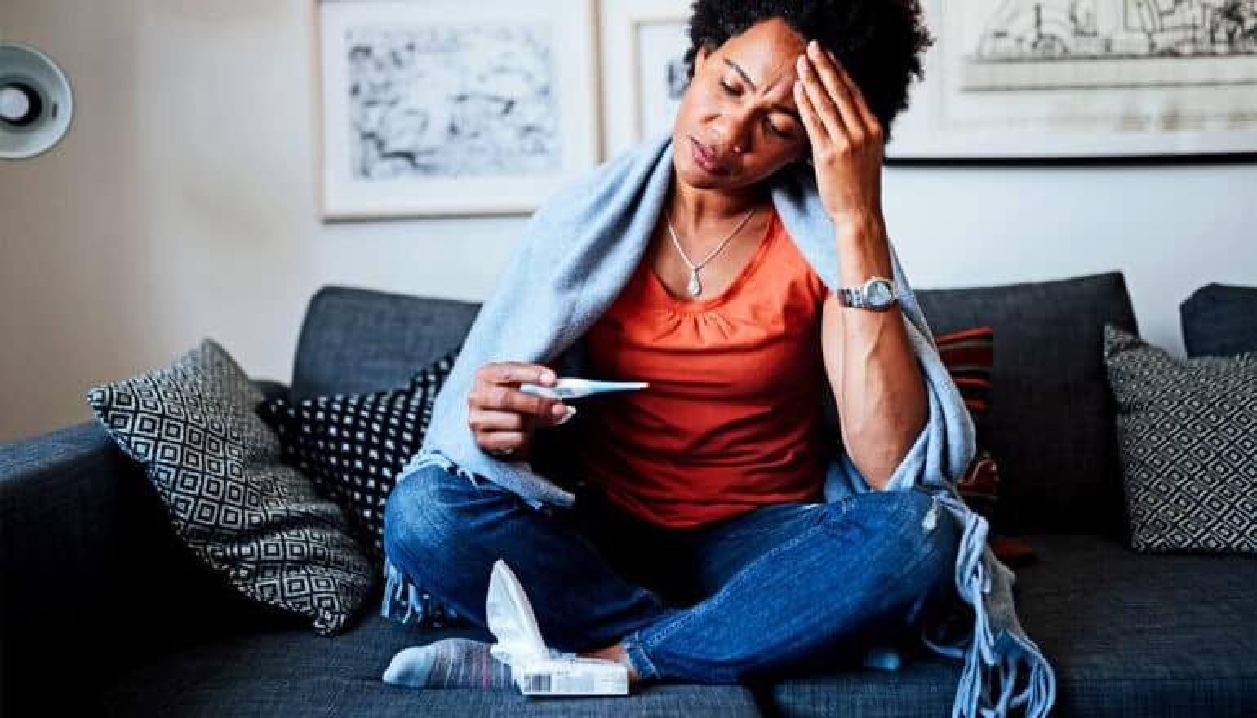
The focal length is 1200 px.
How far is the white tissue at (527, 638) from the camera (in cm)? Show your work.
Edges: (490, 576), (628, 694)
True size ≈ 20.9 cm
Size in the image = √((628 - 490)² + (694 - 576)²) = 182 px
Distance = focal length × true size / size in the image = 1200 × 20.9 / 182 = 137.8 cm
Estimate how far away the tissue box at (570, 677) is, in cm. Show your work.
Edges: (512, 676), (629, 677)
True size ≈ 13.1 cm
Size in the image = √((629 - 512)² + (677 - 676)²) = 117 px
Distance = focal length × true size / size in the image = 1200 × 13.1 / 117 = 134.4 cm
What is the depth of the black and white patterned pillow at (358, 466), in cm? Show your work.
Edges: (459, 345), (380, 558)
True size ≈ 33.7 cm
Size in the image = √((459 - 380)² + (558 - 345)²) = 227 px
Distance = focal length × true size / size in the image = 1200 × 33.7 / 227 = 178.1 cm
